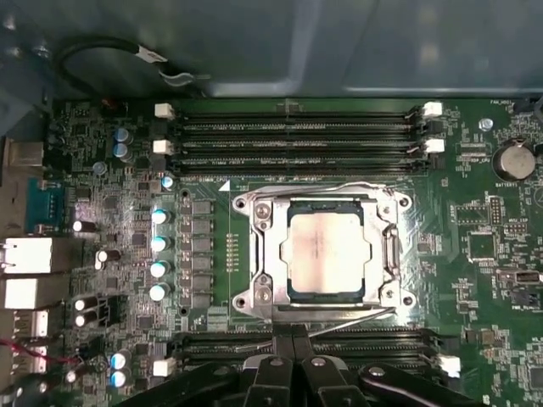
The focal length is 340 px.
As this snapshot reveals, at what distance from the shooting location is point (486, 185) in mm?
197

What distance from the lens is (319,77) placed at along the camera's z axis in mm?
179

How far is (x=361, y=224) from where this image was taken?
188 millimetres

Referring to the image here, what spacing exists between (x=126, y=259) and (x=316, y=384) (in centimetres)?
13.5

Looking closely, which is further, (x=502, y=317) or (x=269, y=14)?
(x=502, y=317)

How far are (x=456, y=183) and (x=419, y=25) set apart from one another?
99 millimetres

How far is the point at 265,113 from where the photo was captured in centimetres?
19.5

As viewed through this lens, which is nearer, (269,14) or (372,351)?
(269,14)

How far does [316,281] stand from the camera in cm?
18.2

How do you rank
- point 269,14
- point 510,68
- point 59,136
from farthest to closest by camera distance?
1. point 59,136
2. point 510,68
3. point 269,14

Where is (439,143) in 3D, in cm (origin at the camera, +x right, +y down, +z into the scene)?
(9.1, -3.4, 17.9)

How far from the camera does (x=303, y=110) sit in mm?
199

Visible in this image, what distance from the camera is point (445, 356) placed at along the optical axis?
17.2 centimetres

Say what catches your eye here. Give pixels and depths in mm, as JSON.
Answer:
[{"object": "motherboard", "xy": [509, 281], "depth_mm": 192}]

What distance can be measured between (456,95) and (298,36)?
0.377 feet

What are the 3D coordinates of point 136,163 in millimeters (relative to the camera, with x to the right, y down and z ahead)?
(-77, -25, 195)

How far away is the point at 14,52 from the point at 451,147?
223 millimetres

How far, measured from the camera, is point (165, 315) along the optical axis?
187 millimetres
